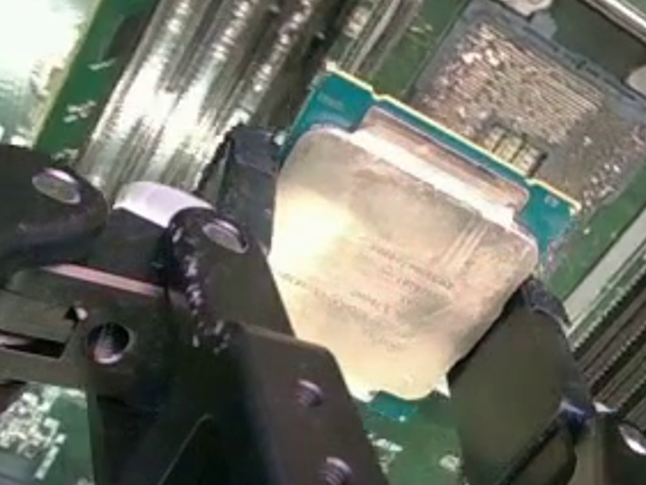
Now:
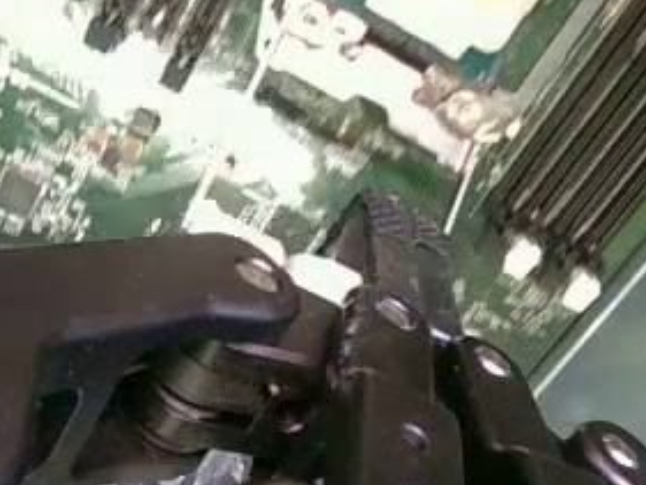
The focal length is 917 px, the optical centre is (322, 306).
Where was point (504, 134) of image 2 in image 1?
hidden
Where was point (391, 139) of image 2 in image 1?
hidden
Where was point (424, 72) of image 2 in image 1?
hidden
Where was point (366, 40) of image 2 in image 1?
hidden
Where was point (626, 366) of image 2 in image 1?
out of view
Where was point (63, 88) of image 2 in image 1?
hidden
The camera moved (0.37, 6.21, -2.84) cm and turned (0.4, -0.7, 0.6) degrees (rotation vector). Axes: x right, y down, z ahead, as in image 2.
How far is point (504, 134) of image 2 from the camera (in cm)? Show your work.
Same point in image 1: hidden, so can't triangulate
Estimated depth ≈ 24.5 cm
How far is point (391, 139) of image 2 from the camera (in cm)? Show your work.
Same point in image 1: hidden, so can't triangulate
Estimated depth ≈ 25.1 cm
